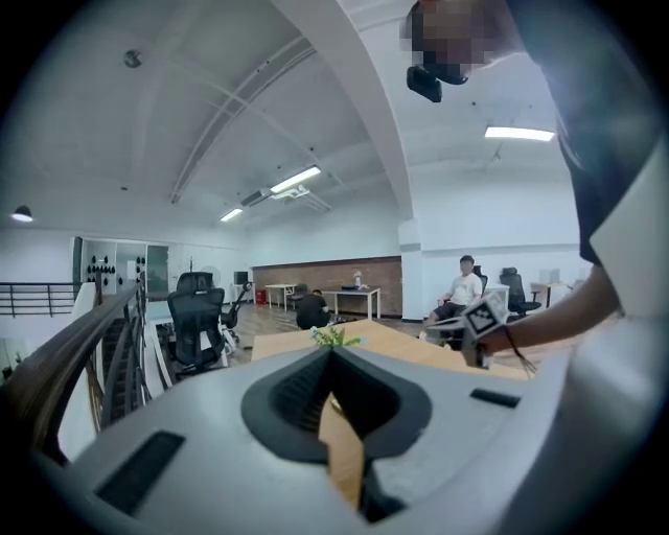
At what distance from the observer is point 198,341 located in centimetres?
102.2

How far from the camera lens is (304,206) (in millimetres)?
4297

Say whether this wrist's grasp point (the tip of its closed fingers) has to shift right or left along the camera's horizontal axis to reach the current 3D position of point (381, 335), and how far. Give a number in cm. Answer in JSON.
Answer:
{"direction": "right", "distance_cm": 26.8}

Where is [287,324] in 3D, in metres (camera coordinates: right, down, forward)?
(-0.963, 1.221, 3.206)

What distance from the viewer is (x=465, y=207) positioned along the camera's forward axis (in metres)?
2.473

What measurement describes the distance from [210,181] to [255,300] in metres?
3.994

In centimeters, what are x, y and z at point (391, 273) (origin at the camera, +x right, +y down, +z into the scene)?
(129.0, 12.2, 334.6)

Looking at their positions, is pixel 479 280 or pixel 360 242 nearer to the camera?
pixel 479 280

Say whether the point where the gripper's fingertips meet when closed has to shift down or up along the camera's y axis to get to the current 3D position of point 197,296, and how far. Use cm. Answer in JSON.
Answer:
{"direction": "down", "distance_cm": 18.1}

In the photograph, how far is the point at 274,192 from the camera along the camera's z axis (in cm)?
297.3

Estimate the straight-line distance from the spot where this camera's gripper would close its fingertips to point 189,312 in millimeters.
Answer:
1524

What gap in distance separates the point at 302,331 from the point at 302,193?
110.58 inches

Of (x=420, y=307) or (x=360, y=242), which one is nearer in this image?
(x=420, y=307)

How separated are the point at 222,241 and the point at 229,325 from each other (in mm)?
3737

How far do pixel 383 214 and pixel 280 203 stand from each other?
9.078 ft

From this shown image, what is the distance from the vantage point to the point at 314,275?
4288 mm

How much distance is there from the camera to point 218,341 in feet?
4.063

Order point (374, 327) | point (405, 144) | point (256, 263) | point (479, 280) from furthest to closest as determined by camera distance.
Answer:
point (256, 263), point (405, 144), point (479, 280), point (374, 327)

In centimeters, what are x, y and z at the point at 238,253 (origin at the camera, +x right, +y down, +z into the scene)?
(-338.0, -51.8, 517.3)

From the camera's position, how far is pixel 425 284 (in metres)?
2.944

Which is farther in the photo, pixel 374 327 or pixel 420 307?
pixel 420 307

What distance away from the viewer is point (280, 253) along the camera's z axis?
15.617 ft

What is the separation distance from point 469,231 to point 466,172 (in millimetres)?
1255

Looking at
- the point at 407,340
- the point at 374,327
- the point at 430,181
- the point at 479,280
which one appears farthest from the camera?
the point at 430,181

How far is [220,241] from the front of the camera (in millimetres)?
4586

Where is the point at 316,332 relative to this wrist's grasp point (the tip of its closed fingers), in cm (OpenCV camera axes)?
(-7.6, 21.3, 50.4)

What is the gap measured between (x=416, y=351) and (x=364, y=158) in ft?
10.665
